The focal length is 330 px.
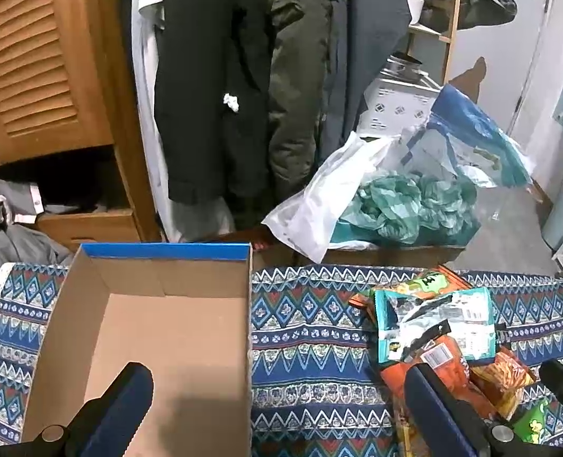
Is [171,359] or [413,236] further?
[413,236]

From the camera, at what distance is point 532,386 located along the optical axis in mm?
349

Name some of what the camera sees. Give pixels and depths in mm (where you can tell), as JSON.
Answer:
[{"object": "wooden wardrobe", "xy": [30, 34]}, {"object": "patterned tablecloth", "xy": [310, 393], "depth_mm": 331}, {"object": "empty cardboard box", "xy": [172, 367], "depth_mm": 362}]

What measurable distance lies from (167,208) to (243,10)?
0.470 meters

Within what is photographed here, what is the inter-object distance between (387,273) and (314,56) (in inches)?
13.95

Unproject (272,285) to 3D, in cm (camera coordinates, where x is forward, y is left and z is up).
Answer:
(45.2, 1.3, -8.0)

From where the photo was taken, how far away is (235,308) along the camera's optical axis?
429 millimetres

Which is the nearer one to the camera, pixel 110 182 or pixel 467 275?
pixel 467 275

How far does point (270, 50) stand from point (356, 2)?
0.173m

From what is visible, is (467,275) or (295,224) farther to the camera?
(295,224)

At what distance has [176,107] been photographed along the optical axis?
53.2cm

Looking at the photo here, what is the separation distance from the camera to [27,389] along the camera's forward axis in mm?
315

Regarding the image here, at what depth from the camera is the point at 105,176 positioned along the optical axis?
3.153ft

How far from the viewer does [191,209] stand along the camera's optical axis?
783mm

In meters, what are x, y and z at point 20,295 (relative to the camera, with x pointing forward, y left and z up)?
(0.408, 0.441, -0.096)

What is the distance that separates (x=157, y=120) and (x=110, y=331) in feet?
1.258

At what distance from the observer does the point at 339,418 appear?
1.034 feet

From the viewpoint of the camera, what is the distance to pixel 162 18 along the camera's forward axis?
47.2 centimetres
